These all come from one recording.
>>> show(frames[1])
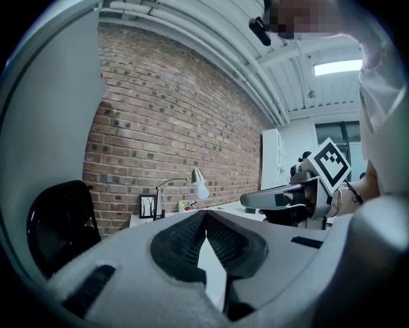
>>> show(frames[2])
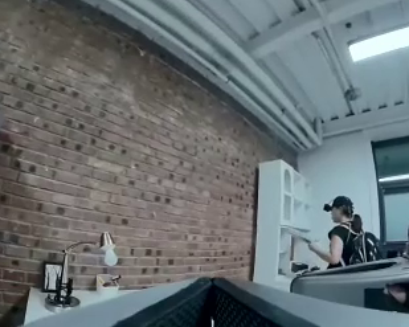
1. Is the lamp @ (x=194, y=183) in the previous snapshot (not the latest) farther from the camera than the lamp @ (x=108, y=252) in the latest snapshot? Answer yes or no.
no
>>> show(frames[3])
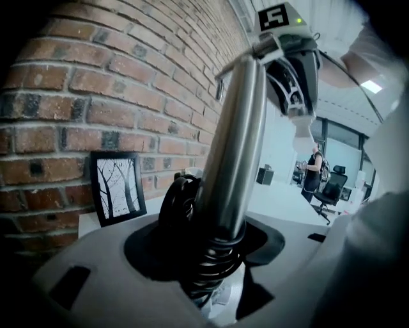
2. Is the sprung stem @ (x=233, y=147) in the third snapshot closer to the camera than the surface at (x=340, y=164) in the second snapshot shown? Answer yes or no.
yes
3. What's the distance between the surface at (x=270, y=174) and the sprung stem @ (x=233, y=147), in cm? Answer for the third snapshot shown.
about 73.9 centimeters
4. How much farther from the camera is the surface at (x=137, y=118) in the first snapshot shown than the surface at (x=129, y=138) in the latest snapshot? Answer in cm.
34.7 centimeters
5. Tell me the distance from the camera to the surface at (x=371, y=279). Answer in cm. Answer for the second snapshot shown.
about 9.7 centimeters
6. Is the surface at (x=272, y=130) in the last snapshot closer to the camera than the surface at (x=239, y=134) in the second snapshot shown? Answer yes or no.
yes
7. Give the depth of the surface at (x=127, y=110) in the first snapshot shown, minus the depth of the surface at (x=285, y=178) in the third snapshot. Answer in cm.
-89.6 centimeters
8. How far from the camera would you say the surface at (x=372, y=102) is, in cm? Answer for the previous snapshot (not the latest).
about 224.4 centimeters
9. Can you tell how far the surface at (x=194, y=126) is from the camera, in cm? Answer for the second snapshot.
about 164.1 centimeters
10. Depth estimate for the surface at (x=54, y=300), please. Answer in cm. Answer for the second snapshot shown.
about 59.1 centimeters
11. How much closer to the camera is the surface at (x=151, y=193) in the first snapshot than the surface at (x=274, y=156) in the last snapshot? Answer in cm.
97.4 centimeters
